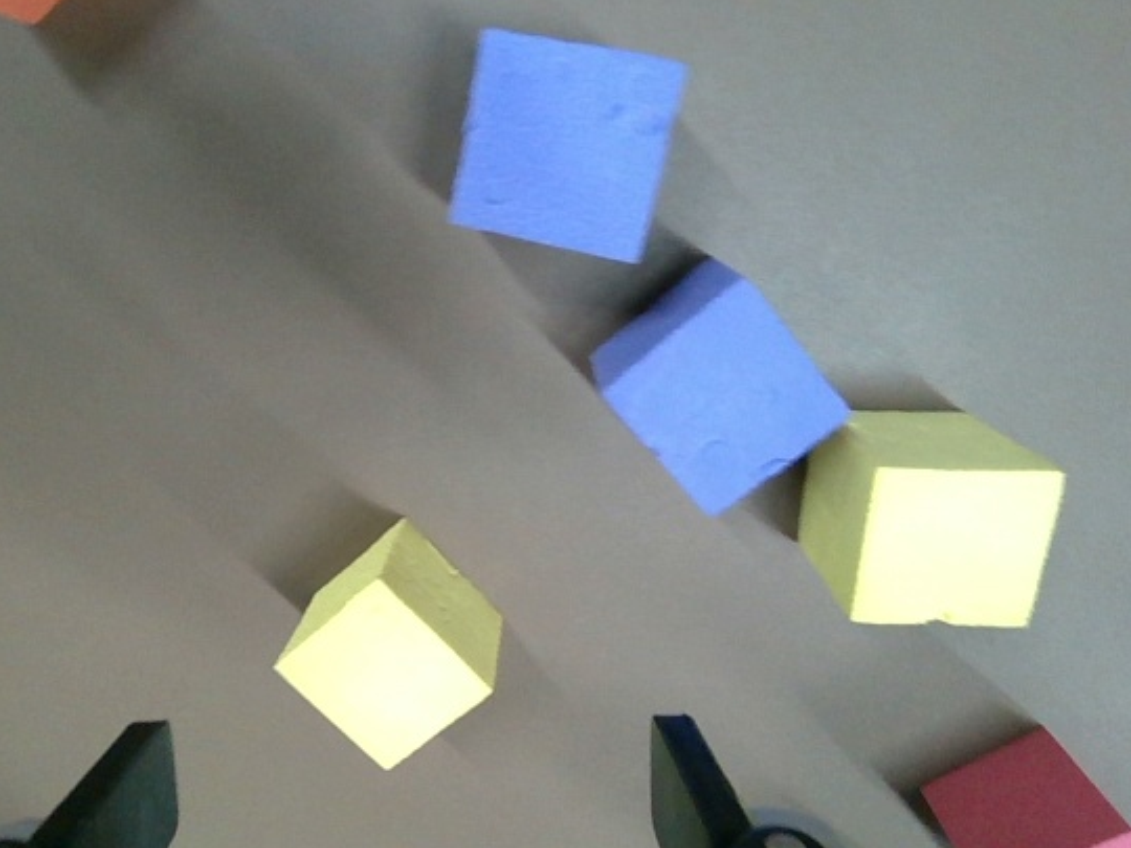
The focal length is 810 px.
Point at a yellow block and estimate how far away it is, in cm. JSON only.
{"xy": [394, 645], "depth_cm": 30.4}
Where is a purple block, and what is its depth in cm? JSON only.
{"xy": [706, 377], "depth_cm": 26.3}
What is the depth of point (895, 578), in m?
0.271
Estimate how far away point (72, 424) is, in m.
0.357
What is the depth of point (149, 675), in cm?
39.4
